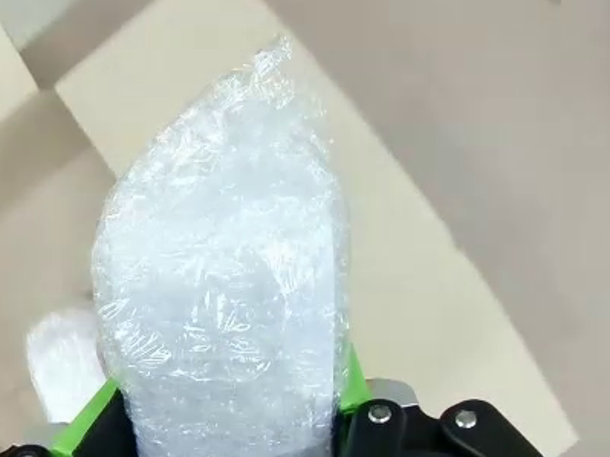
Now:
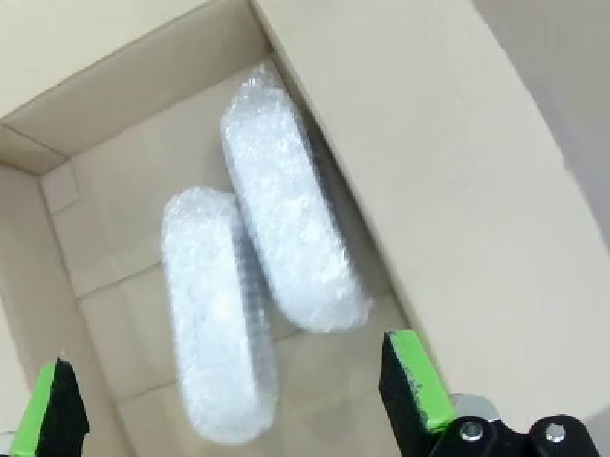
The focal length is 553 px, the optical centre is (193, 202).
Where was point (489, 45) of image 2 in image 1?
[339, 113]
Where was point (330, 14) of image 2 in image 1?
[147, 107]
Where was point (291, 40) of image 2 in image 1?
[108, 147]
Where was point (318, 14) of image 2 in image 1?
[133, 109]
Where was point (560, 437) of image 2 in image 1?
on the gripper
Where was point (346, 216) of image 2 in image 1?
hidden
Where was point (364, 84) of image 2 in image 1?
hidden
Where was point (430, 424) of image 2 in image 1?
on the gripper
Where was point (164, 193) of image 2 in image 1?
[30, 296]
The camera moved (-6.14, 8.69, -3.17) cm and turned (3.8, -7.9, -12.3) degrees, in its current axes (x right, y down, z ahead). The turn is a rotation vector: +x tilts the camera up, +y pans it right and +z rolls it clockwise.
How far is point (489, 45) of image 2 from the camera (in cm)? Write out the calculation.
In image 1: (339, 113)
Lens distortion: too large to triangulate
Depth ≈ 28.8 cm
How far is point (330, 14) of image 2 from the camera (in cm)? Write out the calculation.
In image 1: (147, 107)
Lens distortion: too large to triangulate
Depth ≈ 32.7 cm
